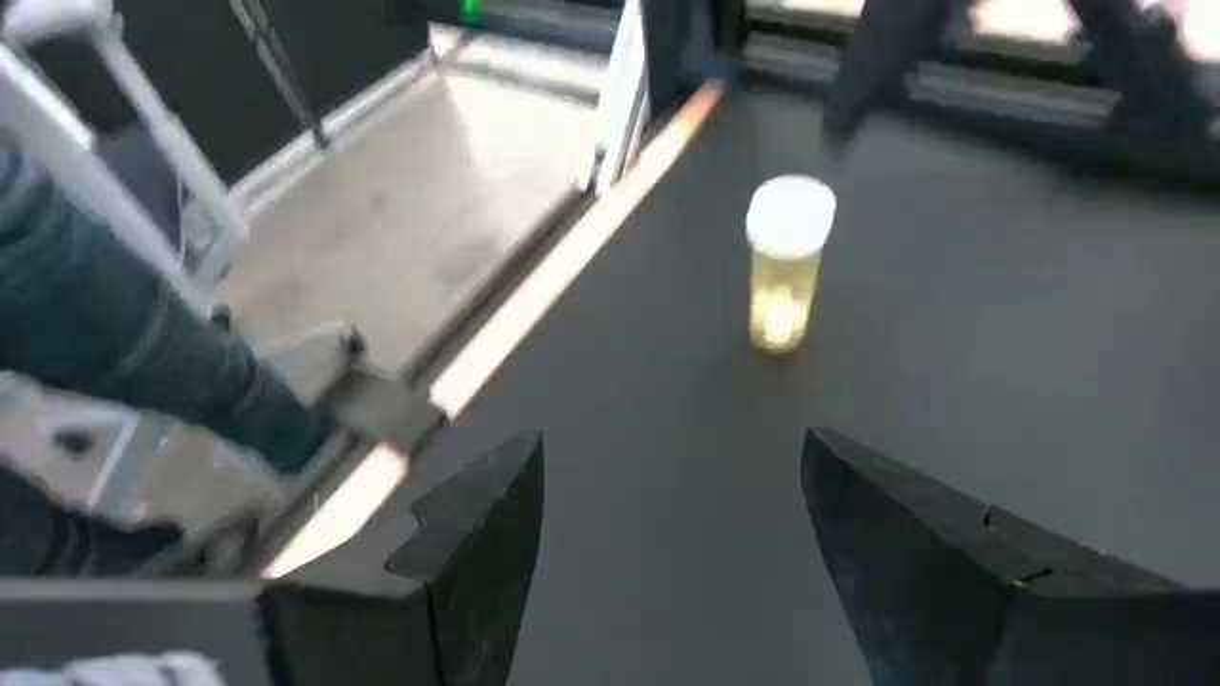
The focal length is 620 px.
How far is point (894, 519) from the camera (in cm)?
7.6
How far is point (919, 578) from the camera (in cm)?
7.2
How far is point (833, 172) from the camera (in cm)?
30.1
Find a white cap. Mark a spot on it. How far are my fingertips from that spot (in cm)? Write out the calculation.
Where the fingertips would meet: at (672, 451), depth ≈ 10.9 cm
White cap: at (790, 218), depth ≈ 20.1 cm
Forward = object depth - fingertip depth = 20.1 - 10.9 = 9.2 cm
Right of the fingertips ≈ 4.7 cm
Down from the fingertips ≈ -6.0 cm
Straight-line distance = √(forward² + right² + down²) = √(9.2² + 4.7² + (-6.0)²) = 11.9 cm
